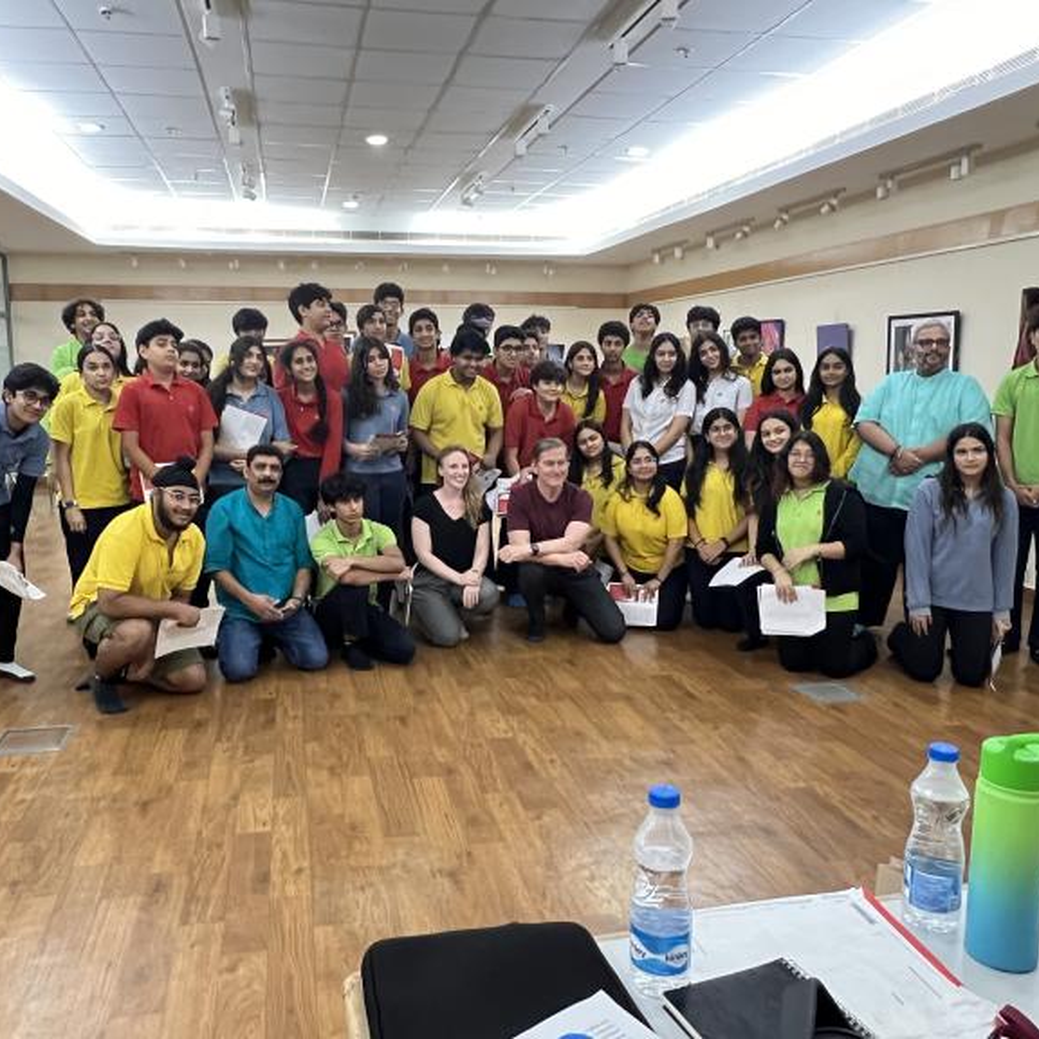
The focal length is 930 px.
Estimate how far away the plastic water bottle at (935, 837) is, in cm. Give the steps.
Endpoints: (942, 741), (930, 930)
True size: about 27.2 cm
Apparent size = sqrt((942 - 930)^2 + (930 - 741)^2) = 189 px
Depth = focal length * true size / apparent size = 930 * 27.2 / 189 = 133.8 cm
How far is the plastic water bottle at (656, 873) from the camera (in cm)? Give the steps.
Endpoints: (660, 783), (660, 988)
True size: about 26.0 cm
Apparent size = 988 - 783 = 205 px
Depth = focal length * true size / apparent size = 930 * 26.0 / 205 = 118.0 cm
